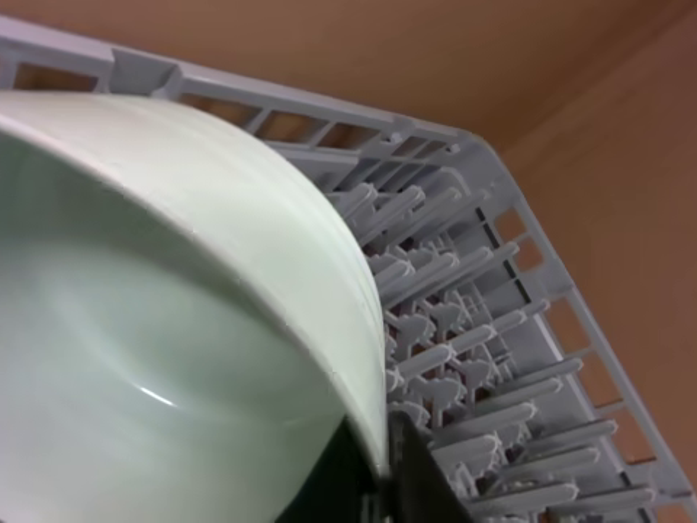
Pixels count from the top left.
[request] Tell me whether point column 333, row 132 is closer to the camera than the mint bowl at column 132, row 320. Answer in JSON.
[reply] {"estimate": false}
[request] Tell me the distance from the viewpoint to the grey rack at column 497, row 362. Give it in centimeters. Answer in JSON.
[reply] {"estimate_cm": 42.0}
[request] does point column 556, row 63 exceed 77 centimetres in distance from the camera
Answer in JSON.
[reply] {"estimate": false}
[request] Which has the larger depth value, point column 574, row 237 or point column 350, row 103? Answer in JSON.
[reply] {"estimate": "point column 574, row 237"}
[request] I wonder if point column 204, row 468 is further away from the camera than point column 376, row 150. Answer in JSON.
[reply] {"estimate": false}
[request] I'm checking: point column 131, row 440 further than 10 centimetres from the camera? Answer in JSON.
[reply] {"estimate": true}
[request] how far away is the grey rack at column 497, row 362 from the mint bowl at column 132, row 320
Give it in centimeters. Answer in JSON.
[reply] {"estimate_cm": 34.7}
